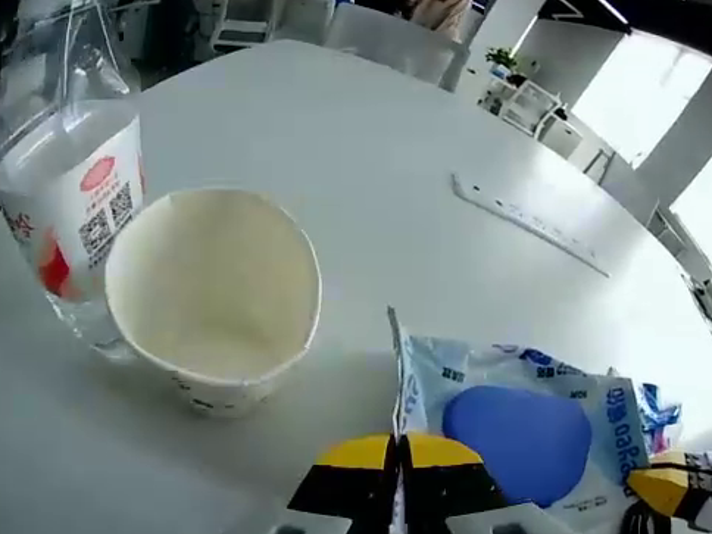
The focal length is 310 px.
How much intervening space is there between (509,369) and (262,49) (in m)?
0.759

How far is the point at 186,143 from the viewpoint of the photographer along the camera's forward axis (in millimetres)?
250

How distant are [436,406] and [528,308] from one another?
157 mm

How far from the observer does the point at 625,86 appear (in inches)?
84.26

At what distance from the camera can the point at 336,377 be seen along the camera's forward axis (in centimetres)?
15.5

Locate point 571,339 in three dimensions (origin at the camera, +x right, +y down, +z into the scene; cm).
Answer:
(19.8, 6.4, 23.2)

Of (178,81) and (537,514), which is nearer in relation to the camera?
(537,514)

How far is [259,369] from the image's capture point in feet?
0.477

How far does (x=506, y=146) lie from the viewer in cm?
56.0

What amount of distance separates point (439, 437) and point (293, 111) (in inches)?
14.86

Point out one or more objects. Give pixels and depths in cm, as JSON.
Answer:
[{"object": "packet", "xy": [528, 442], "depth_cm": 12.9}]

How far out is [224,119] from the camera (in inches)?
11.65

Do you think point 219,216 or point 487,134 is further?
point 487,134

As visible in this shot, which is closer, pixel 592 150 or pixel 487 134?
pixel 487 134

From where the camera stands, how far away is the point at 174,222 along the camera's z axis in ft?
0.323

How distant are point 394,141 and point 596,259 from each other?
1.140ft

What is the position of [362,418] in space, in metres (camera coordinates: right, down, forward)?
(0.002, 0.076, 0.143)

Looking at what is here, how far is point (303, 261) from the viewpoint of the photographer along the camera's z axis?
0.099 metres
